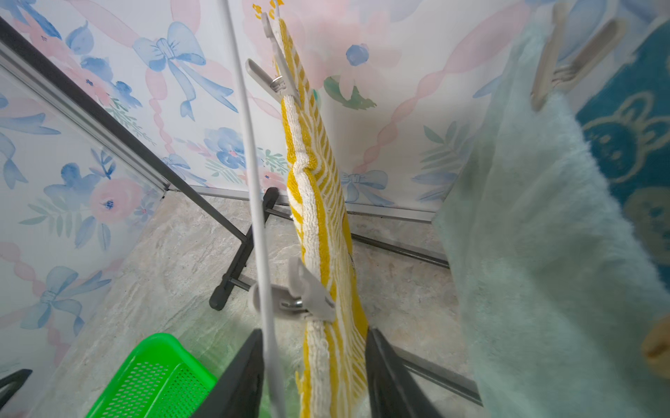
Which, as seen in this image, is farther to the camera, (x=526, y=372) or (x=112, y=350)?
(x=112, y=350)

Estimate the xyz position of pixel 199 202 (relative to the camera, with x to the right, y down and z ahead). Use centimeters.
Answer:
(-22.7, -1.2, 44.2)

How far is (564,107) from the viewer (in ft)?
0.51

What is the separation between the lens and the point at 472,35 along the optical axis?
0.27 metres

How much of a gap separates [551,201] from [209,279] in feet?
2.08

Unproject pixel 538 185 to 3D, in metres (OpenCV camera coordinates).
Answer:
(0.159, -0.016, 0.170)

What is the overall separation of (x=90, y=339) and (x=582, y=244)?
35.53 inches

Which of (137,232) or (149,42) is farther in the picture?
(137,232)

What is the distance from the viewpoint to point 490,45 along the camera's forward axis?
27.4 centimetres

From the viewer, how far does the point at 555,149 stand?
15.5 cm

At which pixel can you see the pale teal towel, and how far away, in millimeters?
[544,253], 165 millimeters

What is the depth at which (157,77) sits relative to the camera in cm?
45.0

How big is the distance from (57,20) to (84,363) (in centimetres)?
67.5

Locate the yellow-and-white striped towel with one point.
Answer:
[319, 203]

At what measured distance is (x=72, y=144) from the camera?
0.61m

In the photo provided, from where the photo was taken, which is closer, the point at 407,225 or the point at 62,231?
the point at 407,225

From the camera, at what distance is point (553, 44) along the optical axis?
146 millimetres

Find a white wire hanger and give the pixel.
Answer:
[250,163]

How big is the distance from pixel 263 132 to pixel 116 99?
353 mm

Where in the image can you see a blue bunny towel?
(631,137)

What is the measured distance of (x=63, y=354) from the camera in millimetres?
633
